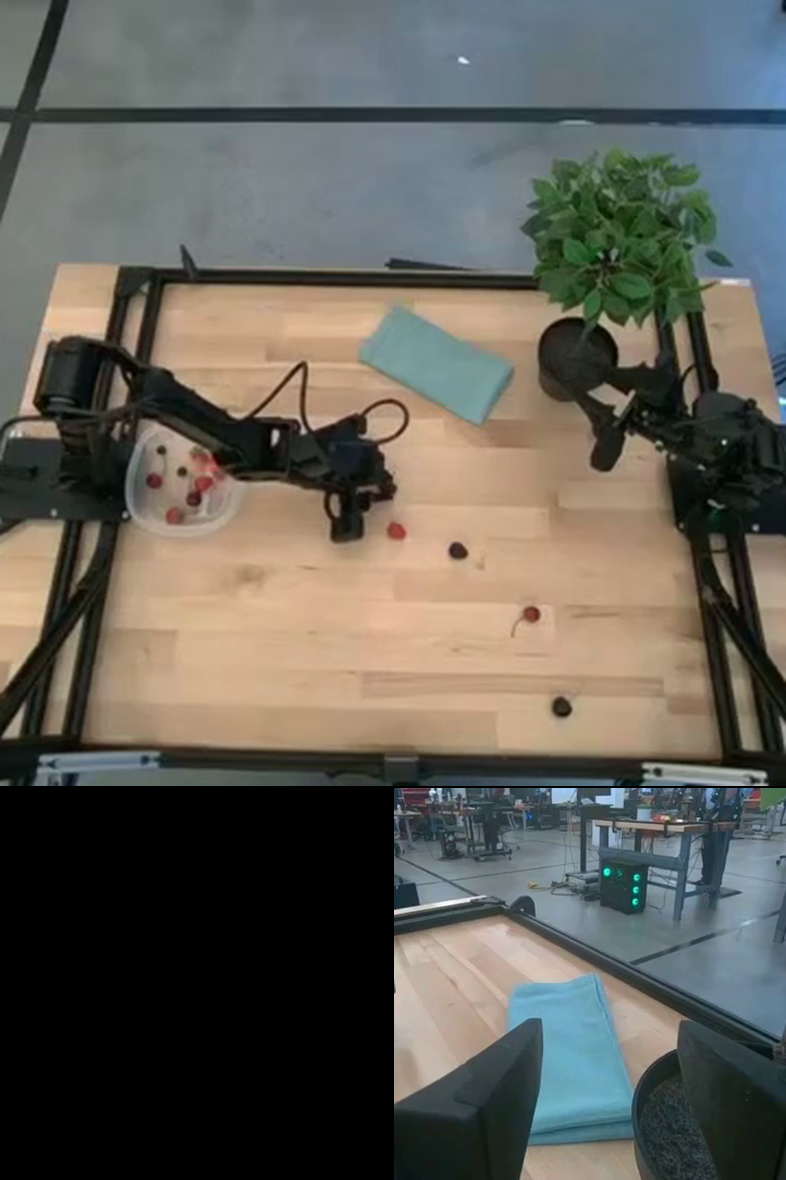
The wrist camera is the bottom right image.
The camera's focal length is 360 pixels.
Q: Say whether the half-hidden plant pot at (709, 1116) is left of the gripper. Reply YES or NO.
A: NO
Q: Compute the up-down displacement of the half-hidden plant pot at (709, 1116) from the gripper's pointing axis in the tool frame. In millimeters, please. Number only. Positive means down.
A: +5
